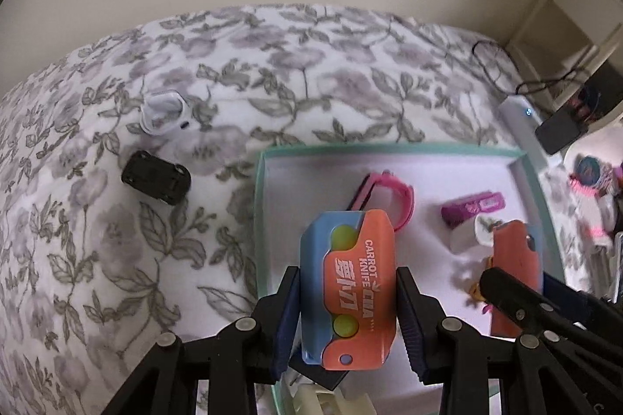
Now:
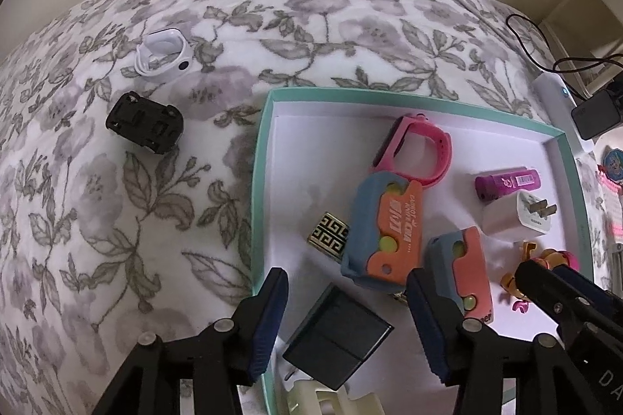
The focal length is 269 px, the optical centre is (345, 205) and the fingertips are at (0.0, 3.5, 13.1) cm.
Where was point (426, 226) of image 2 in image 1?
[398, 257]
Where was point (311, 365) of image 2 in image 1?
[310, 371]
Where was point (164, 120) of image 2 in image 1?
[175, 177]
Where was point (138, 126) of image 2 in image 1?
[152, 182]
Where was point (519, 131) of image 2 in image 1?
[483, 159]
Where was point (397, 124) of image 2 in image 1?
[365, 181]
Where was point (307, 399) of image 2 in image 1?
[308, 398]
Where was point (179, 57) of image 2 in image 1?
[180, 117]
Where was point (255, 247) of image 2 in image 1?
[259, 280]
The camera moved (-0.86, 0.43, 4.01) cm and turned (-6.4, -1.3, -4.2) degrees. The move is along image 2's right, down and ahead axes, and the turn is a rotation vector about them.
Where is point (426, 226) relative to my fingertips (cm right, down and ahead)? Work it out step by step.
Match in image 1: (398, 257)
Lens distortion: small
With the camera's turn undone = (398, 257) rotated by (6.4, 1.3, 4.2) degrees = (401, 230)
Shift in x = 401 - 426 = -25 px
Pixels from centre = 401 - 345 = 56 px
Depth = (focal length * move right - pixels from centre * move ahead) / shift = (269 * (-0.86) - 56 * 4.01) / (-25) = (-231.34 - 224.56) / (-25) = -455.9 / (-25) = 18.2 cm
Right of the camera ~ 5.7 cm
Down from the camera ~ 1.5 cm
From the fingertips = (right, down, depth) - fingertips = (5.7, 1.5, 18.2) - (0.0, 3.5, 13.1) = (5.7, -2.0, 5.1) cm
Between the fingers? no
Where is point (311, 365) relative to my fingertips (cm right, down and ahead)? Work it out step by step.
Match in image 1: (310, 371)
Lens distortion: too large to triangulate
Depth by eye ~ 12.5 cm
Right of the camera ~ -1.8 cm
Down from the camera ~ 8.6 cm
From the fingertips = (right, down, depth) - fingertips = (-1.8, 8.6, 12.5) - (0.0, 3.5, 13.1) = (-1.8, 5.1, -0.6) cm
Between the fingers? no
